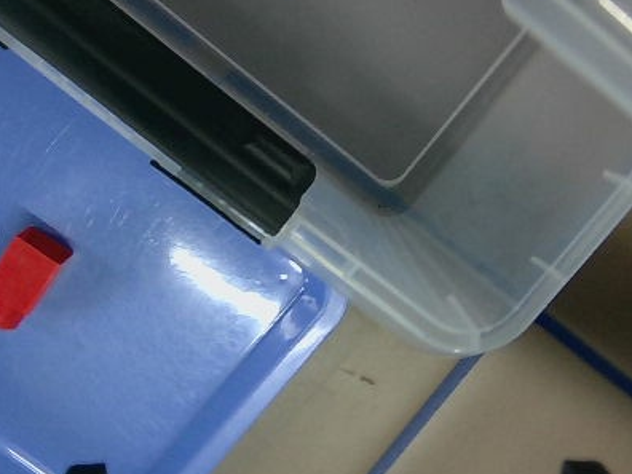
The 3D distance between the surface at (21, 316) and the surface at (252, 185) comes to 22.9cm.
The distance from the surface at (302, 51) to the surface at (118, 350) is 21.8cm.
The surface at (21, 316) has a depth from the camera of 43.5cm.
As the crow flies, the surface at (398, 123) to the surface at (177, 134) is 20.7cm.
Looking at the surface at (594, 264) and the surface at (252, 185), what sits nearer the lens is the surface at (252, 185).
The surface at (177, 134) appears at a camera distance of 27.2cm.
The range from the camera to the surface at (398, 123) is 44.9cm.
